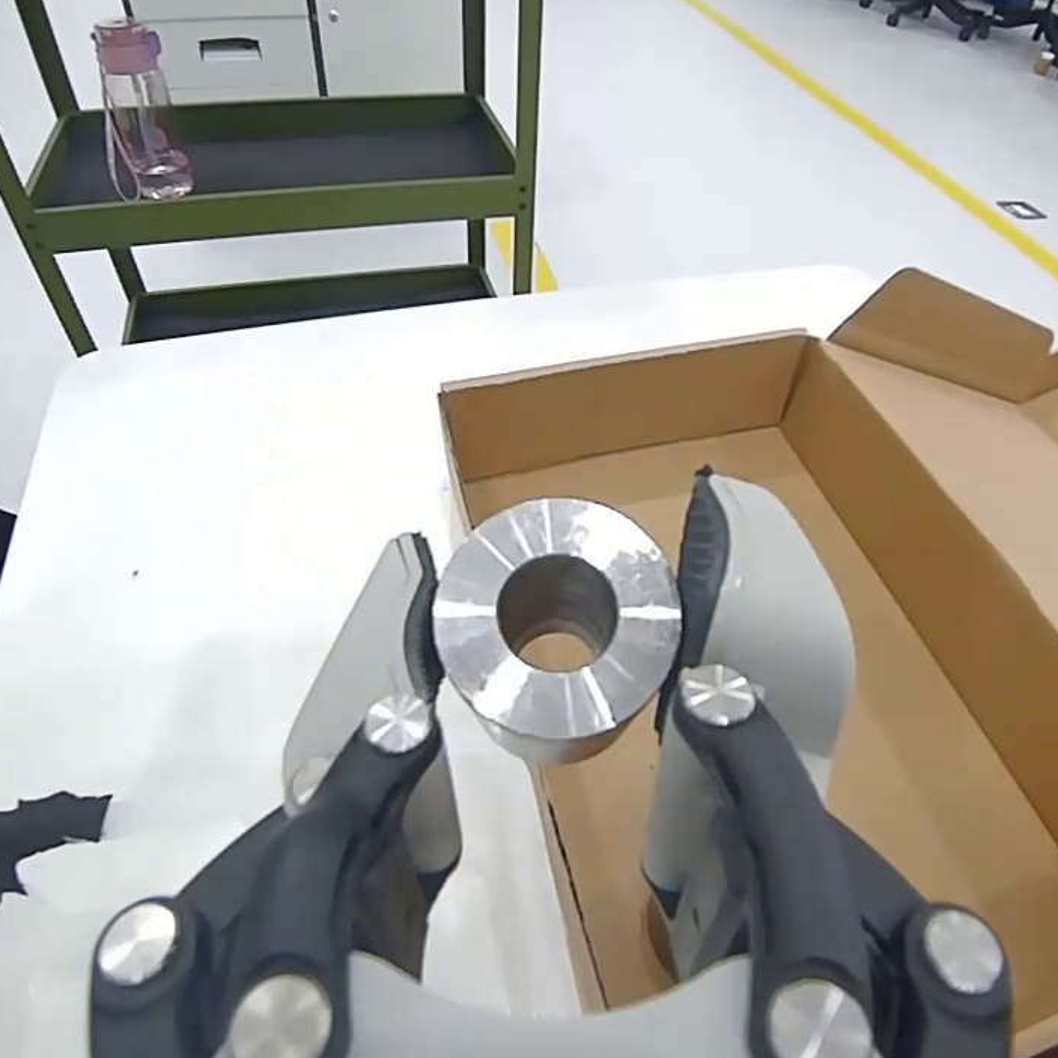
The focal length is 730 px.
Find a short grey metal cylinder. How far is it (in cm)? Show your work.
Location: (596, 548)
Opposite edges: (471, 707), (645, 534)
Span in the image = sqrt((645 - 471)^2 + (707 - 534)^2) = 245 px
Actual span: about 3.8 cm
Distance = focal length * actual span / span in the image = 730 * 3.8 / 245 = 11.3 cm
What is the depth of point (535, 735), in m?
0.103
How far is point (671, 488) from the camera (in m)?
0.406
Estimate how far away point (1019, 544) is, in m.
0.315
